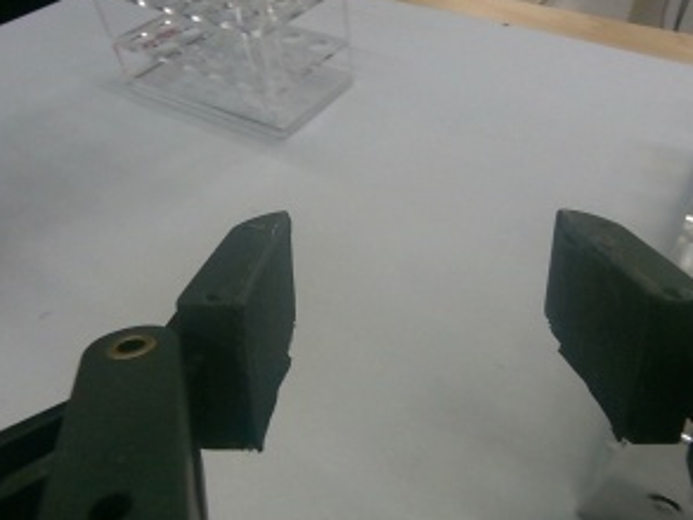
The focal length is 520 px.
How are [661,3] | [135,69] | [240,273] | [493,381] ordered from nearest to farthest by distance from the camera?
[240,273] < [493,381] < [135,69] < [661,3]

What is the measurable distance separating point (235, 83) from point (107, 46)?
0.191 m

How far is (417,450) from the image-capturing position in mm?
194

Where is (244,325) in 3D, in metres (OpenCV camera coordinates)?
(-0.014, 0.009, 0.075)

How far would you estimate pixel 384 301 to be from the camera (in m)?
0.243

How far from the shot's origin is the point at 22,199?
0.314 m

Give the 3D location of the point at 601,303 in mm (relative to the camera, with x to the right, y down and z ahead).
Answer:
(43, 7, 83)

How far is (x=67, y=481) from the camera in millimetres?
53

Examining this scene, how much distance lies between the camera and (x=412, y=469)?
0.190 meters

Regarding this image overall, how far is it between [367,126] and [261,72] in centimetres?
7.5

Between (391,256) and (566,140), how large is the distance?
0.478ft

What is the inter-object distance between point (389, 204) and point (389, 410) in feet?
0.400

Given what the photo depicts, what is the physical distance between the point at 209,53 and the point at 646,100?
29.1cm

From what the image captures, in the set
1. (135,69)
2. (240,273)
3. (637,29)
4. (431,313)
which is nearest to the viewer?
(240,273)

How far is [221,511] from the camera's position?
0.612ft

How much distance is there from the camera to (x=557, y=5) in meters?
2.028

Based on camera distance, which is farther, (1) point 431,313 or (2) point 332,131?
(2) point 332,131

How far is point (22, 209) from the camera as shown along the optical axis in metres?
0.308

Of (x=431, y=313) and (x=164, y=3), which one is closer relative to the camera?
(x=431, y=313)

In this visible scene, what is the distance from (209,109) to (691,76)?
0.346m

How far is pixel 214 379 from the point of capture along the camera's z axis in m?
0.078

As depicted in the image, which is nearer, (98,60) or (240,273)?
(240,273)

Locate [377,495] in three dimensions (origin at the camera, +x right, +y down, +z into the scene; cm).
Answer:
(1.1, 8.4, 18.5)
